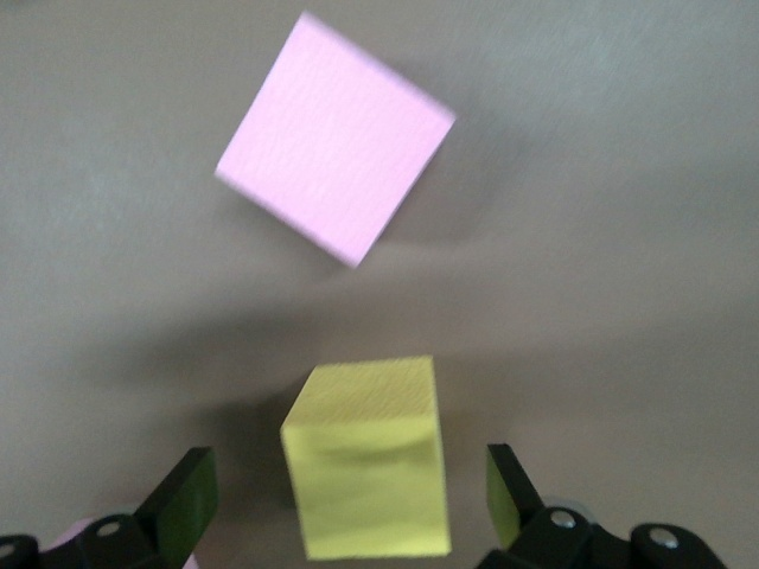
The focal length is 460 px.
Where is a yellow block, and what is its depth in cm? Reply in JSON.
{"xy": [362, 423], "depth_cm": 16.4}
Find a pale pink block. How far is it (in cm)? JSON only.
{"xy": [336, 139], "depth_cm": 15.0}
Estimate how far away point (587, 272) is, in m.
0.212
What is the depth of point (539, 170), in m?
0.205
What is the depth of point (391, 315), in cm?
22.5
